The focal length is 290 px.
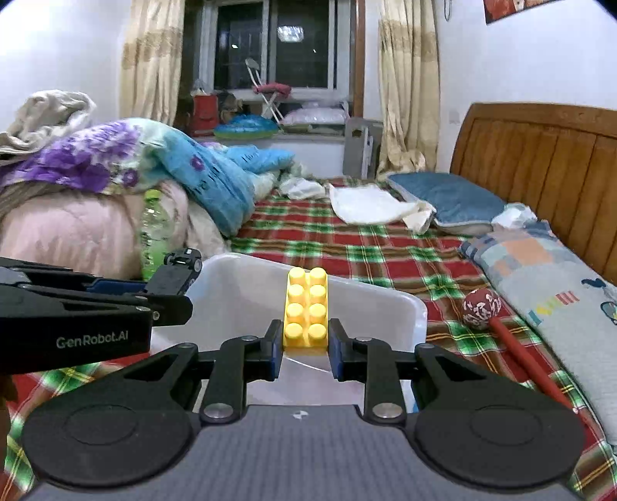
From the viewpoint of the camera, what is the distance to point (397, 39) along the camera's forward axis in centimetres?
146.6

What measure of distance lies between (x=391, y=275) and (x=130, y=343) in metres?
0.576

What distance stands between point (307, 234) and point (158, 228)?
1.423ft

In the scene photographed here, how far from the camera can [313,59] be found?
7.163 feet

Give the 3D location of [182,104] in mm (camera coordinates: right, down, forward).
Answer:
(-993, -1260, 1962)

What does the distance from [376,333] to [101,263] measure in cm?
48.1

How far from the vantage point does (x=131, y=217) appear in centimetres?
48.3

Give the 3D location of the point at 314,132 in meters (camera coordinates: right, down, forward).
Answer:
(0.076, -0.951, 2.025)

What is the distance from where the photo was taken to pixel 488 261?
0.593m

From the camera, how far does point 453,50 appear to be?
1338mm

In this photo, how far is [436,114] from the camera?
172.0 cm

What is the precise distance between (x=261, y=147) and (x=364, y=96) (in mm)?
839

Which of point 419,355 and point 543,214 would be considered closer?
point 419,355

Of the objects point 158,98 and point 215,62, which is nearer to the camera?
point 158,98

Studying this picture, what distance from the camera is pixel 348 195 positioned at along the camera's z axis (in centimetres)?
107.0

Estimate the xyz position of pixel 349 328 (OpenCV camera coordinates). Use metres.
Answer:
(0.052, 0.082, 0.328)

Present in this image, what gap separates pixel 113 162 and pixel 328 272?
0.502 metres

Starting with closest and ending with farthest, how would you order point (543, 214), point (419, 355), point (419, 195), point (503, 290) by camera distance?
point (419, 355) < point (503, 290) < point (543, 214) < point (419, 195)

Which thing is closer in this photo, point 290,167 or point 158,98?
point 290,167

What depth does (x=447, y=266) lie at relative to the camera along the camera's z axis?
63.8 centimetres

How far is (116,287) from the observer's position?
168 millimetres

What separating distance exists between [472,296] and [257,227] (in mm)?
606

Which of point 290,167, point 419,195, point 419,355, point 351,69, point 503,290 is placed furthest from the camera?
point 351,69
